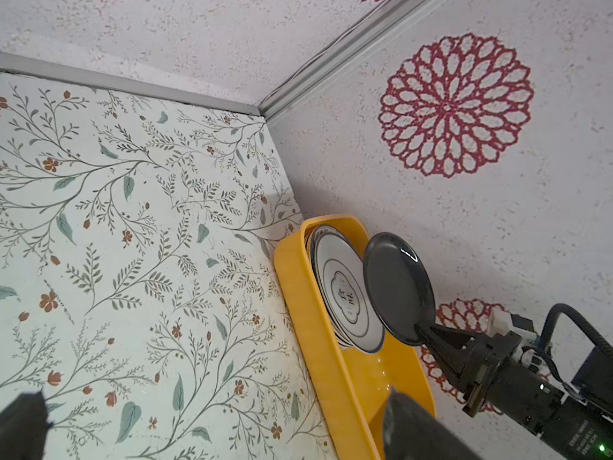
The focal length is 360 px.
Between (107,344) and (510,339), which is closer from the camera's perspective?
(107,344)

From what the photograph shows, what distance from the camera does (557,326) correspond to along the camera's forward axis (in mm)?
633

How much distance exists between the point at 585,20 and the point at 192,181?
55.7 cm

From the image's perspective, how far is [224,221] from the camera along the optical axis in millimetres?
513

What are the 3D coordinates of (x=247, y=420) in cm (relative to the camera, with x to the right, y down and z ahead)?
(-7.4, 21.0, 43.0)

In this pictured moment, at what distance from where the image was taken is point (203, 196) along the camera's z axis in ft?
1.611

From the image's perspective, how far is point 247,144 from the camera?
63.6 cm

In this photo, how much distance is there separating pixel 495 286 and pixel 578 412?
21.2 centimetres

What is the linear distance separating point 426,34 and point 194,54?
1.278 feet

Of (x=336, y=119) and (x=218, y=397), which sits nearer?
(x=218, y=397)

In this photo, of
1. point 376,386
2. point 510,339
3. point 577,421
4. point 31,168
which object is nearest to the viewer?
point 31,168

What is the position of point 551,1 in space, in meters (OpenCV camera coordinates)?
(0.321, -0.295, 0.577)

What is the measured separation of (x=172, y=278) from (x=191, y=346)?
2.99 inches

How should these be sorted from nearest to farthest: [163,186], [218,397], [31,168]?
[31,168] → [218,397] → [163,186]

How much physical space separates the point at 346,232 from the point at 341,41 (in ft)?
1.077

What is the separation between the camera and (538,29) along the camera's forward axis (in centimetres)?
58.8

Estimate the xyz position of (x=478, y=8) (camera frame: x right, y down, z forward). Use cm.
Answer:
(25.1, -31.8, 61.3)

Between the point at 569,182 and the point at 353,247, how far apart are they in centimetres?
30.0

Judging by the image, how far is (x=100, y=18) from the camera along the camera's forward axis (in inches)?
14.43

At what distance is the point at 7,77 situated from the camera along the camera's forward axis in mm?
300

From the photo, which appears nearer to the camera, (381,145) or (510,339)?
(510,339)

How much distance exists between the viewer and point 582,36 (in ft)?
1.874

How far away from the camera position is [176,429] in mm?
349
